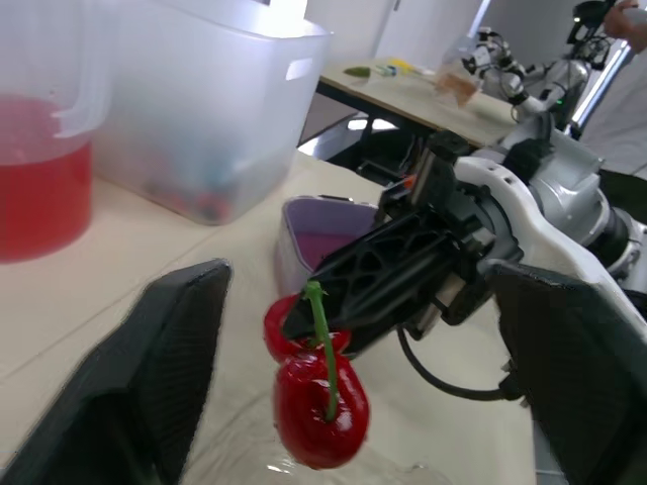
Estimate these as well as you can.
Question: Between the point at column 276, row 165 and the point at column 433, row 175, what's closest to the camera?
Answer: the point at column 433, row 175

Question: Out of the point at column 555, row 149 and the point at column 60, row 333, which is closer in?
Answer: the point at column 555, row 149

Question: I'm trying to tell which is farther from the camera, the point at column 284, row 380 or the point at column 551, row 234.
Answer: the point at column 551, row 234

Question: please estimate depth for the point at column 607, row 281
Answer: 0.151 m

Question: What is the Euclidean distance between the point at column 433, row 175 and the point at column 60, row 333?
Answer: 0.316 m

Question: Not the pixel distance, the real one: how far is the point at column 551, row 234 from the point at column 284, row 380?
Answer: 0.123 m

